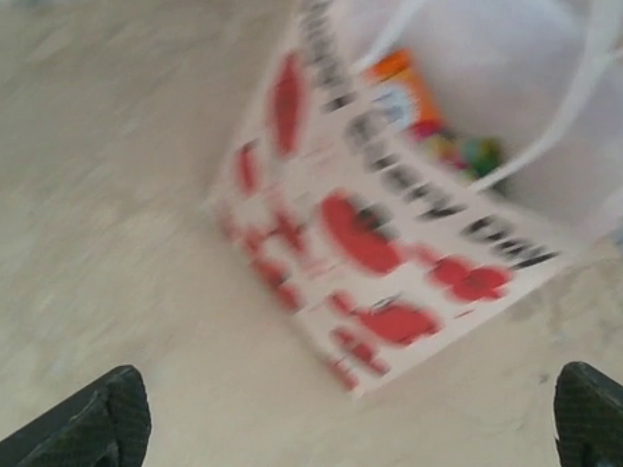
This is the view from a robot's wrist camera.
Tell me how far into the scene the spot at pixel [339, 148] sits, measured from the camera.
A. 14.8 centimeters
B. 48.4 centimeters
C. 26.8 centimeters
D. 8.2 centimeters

C

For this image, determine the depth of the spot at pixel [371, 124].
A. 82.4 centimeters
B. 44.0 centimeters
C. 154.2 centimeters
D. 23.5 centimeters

D

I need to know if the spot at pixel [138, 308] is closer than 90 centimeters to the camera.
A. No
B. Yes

B

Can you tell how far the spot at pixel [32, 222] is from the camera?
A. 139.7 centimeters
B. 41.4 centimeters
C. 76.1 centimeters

B

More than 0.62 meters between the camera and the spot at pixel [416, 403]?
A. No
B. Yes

A

